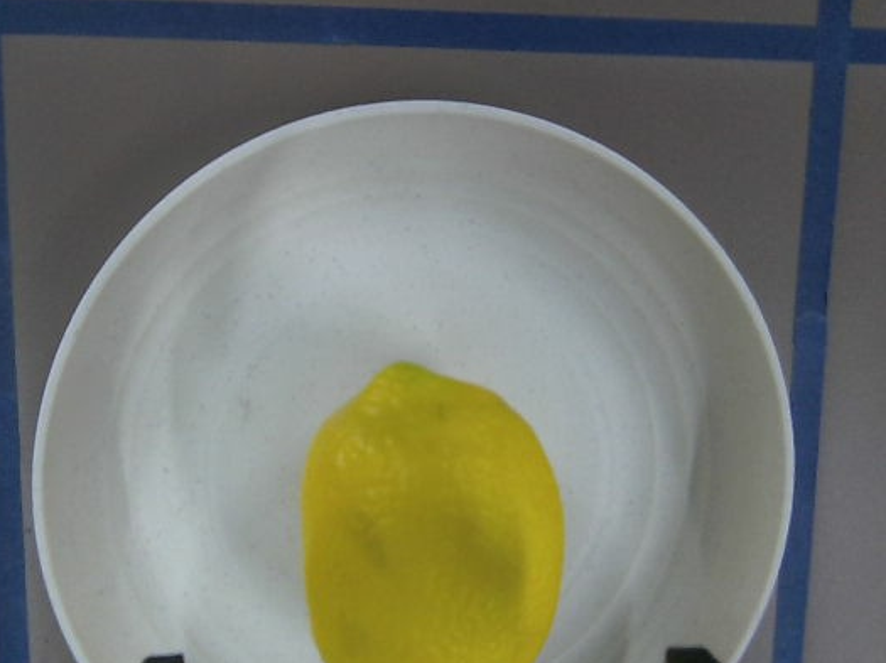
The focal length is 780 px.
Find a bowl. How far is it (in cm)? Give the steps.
Location: (470, 242)
Opposite edges: (36, 446), (790, 446)
Apparent size = 790 − 36 = 754 px
Actual size ≈ 19.4 cm
Distance = focal length × actual size / apparent size = 780 × 19.4 / 754 = 20.1 cm
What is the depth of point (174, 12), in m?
0.209
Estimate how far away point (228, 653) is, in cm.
22.6
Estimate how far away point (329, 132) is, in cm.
19.2
